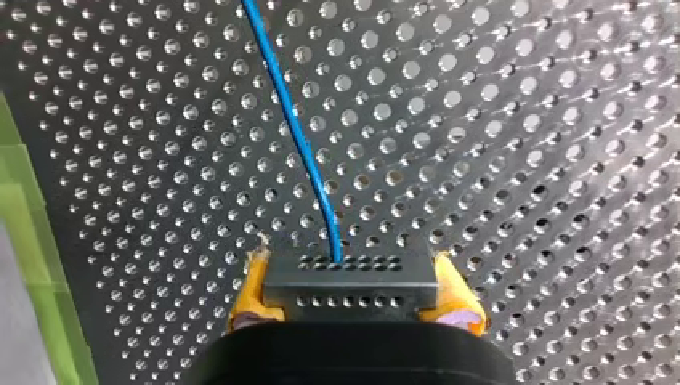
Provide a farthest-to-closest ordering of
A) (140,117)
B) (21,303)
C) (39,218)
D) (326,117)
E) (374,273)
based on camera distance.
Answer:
(21,303), (39,218), (140,117), (326,117), (374,273)

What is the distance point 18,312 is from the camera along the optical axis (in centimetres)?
39.1

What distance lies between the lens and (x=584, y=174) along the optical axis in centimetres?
26.8

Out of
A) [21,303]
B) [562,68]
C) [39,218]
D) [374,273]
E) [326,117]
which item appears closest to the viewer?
[374,273]

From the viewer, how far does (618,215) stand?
272 mm

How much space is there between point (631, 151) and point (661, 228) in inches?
1.88

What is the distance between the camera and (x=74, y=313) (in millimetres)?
376

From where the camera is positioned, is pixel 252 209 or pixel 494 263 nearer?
pixel 494 263

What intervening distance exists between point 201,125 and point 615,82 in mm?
237

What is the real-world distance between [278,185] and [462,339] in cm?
23.6

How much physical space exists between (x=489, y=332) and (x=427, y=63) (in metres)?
0.171

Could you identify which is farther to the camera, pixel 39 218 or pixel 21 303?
pixel 21 303

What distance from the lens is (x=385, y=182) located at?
292 mm

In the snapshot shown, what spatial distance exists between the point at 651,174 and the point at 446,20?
0.138 meters

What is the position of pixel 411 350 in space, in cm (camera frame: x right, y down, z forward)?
(1.1, 2.4, 7.9)

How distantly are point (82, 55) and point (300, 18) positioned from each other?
146 millimetres

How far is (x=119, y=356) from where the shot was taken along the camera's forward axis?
14.97 inches

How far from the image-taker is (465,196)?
287 millimetres

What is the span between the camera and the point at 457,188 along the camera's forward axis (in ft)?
0.933

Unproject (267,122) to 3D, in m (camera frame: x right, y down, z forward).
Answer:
(-0.046, -0.051, 0.297)

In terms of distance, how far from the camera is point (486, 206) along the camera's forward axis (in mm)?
284

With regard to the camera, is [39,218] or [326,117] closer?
[326,117]

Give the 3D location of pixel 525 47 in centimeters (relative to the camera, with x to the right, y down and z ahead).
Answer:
(9.6, -8.4, 25.5)
